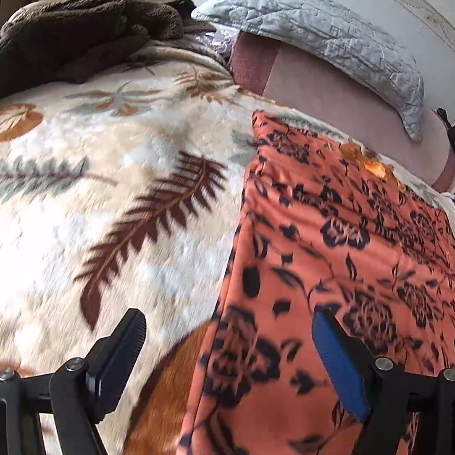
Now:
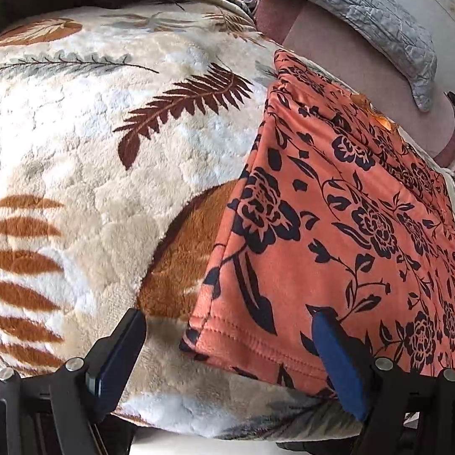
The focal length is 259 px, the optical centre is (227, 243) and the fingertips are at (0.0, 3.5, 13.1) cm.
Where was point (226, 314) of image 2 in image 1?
out of view
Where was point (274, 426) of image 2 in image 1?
out of view
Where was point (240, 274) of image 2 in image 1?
[213, 435]
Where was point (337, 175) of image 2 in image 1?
[326, 273]
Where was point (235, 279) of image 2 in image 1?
[208, 442]
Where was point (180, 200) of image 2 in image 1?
[149, 360]
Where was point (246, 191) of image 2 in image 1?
[217, 342]
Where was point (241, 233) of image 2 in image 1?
[212, 394]
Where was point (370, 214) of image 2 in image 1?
[365, 309]
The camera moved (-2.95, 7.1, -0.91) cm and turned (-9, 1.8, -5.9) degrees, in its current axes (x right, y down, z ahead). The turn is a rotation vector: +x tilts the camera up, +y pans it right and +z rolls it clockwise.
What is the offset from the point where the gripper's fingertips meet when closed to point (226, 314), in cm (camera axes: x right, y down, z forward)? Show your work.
Same point in image 1: out of view, so can't triangulate
Estimated depth ~ 12.6 cm
Right of the camera = (x - centre x) * depth / focal length = (226 - 227) * 12.6 / 259 = 0.0 cm
Down from the camera = (y - centre y) * depth / focal length = (314 - 243) * 12.6 / 259 = 3.5 cm
From the fingertips = (right, down, depth) - fingertips = (0.0, 3.5, 12.6) - (0.0, 3.5, 13.1) = (0.0, 0.0, -0.5) cm
If I closed now, would that point be between the fingertips? yes
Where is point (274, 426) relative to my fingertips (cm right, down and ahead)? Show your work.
Same point in image 1: out of view, so can't triangulate
Estimated depth ~ 14.0 cm
Right of the camera ~ 3.2 cm
Down from the camera ~ 12.3 cm
From the fingertips = (right, down, depth) - fingertips = (3.2, 12.3, 14.0) - (0.0, 3.5, 13.1) = (3.2, 8.8, 0.9) cm
If I closed now, would that point be between the fingertips? no
